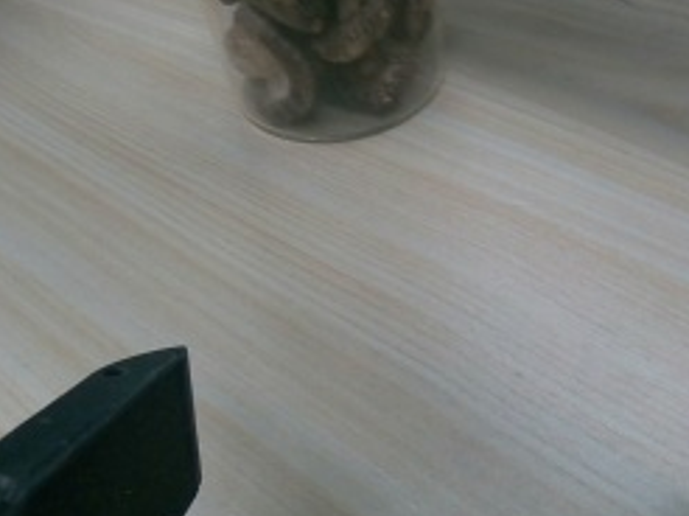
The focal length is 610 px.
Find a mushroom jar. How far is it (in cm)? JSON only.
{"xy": [329, 51], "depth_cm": 15.2}
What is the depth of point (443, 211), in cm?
15.3
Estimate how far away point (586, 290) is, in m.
0.14
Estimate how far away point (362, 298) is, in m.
0.14
